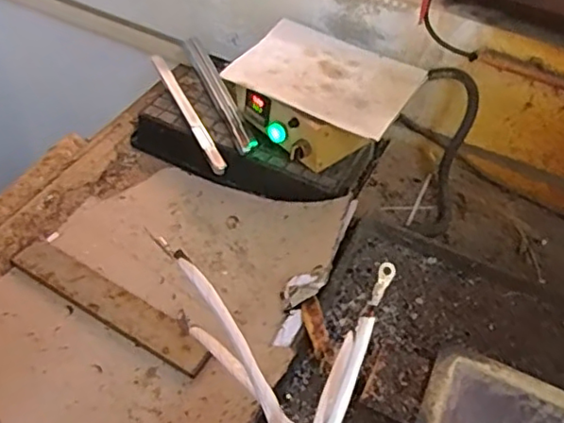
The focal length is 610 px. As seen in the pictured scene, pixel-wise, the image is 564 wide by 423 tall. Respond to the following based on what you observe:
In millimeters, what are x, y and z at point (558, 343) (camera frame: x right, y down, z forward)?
(353, 168, 788)

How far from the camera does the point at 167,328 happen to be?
29.86 inches

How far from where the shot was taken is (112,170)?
971 mm

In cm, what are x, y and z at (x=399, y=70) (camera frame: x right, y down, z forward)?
(18.1, -21.8, 94.5)

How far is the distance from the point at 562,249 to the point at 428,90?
323mm

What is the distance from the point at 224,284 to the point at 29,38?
0.844 metres

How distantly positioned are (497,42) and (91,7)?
0.818 m

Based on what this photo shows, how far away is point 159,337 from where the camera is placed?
753 millimetres

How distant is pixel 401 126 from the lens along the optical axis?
3.466 ft

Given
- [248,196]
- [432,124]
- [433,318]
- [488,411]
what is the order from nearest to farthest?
[488,411] → [433,318] → [248,196] → [432,124]

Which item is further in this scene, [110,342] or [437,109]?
[437,109]

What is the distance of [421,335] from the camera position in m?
0.779

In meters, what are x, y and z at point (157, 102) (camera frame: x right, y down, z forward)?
(-0.209, -0.183, 1.012)

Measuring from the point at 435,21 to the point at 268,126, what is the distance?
29.3cm

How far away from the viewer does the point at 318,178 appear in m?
0.909

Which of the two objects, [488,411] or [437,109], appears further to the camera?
[437,109]

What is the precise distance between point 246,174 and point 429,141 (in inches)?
13.21

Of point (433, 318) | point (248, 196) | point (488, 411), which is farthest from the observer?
point (248, 196)

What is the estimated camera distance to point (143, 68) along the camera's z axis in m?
1.462

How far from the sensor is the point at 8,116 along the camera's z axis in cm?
147.3

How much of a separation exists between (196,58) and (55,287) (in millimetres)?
487

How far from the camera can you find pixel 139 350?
0.746 metres
